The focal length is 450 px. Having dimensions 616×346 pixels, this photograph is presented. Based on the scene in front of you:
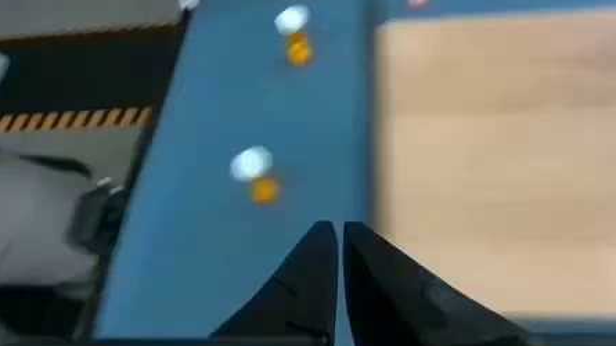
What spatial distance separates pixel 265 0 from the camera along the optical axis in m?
0.56

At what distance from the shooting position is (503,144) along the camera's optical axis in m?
0.25

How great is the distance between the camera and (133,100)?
1651mm

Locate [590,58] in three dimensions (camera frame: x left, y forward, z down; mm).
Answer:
(-170, 271, -69)

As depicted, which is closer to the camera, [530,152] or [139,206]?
[530,152]

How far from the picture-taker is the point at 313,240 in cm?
9.3

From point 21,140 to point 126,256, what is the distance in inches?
60.08

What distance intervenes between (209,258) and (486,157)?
0.26m

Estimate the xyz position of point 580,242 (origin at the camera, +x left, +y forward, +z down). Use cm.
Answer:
(-13.5, 22.3, 3.5)

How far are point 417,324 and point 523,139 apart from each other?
0.22m

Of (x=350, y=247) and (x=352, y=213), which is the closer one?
(x=350, y=247)

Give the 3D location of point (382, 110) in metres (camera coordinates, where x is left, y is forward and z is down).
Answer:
(-0.046, 0.277, -0.039)

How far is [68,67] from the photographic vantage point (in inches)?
70.96

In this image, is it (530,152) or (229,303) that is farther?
(229,303)

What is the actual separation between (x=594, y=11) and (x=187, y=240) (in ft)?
1.19

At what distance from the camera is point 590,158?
0.24 meters

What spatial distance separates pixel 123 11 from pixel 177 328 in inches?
73.77

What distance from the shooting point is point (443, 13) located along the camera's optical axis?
0.50 meters

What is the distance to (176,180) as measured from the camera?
1.471 ft

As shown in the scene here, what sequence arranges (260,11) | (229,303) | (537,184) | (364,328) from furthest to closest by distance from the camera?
(260,11), (229,303), (537,184), (364,328)

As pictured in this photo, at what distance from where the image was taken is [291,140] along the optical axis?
452 mm

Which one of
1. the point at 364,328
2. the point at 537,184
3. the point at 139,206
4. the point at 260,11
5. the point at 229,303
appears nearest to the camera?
the point at 364,328

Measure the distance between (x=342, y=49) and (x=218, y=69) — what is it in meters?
0.14
